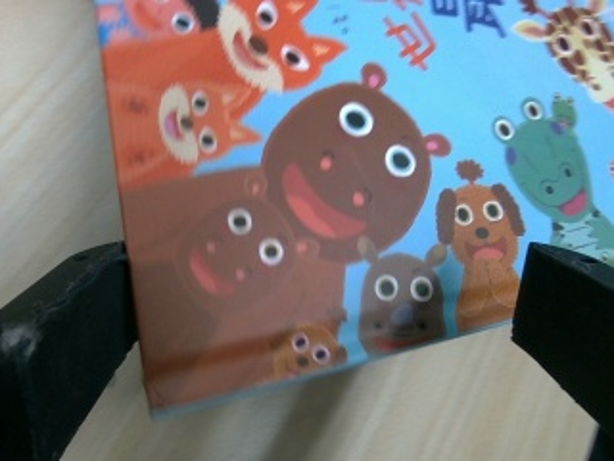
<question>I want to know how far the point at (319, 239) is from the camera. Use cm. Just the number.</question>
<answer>9.3</answer>
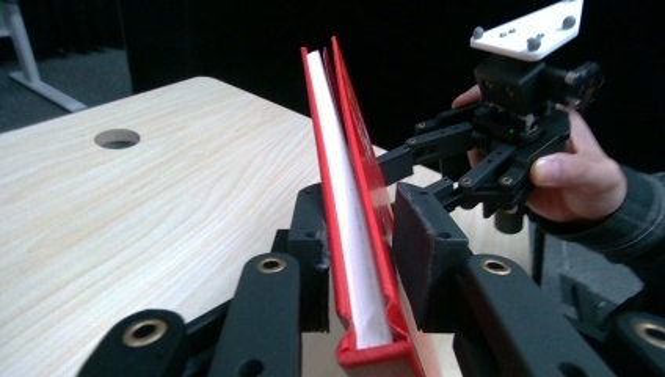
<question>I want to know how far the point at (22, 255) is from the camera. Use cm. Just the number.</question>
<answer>27.4</answer>
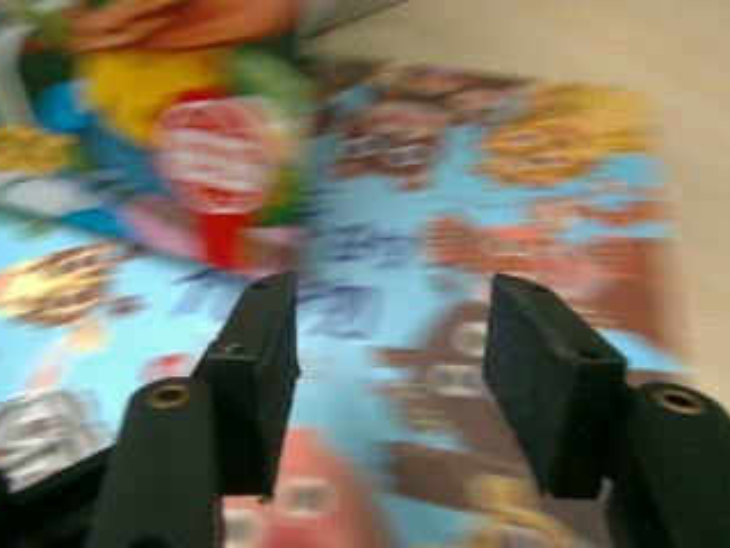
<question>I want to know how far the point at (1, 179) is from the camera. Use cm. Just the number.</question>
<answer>17.6</answer>
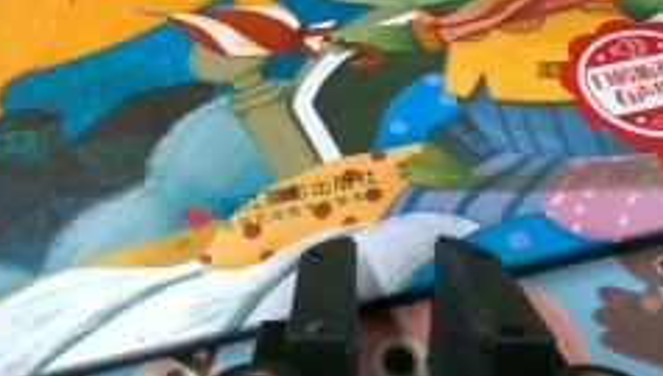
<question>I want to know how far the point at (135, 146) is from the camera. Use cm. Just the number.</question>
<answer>11.6</answer>
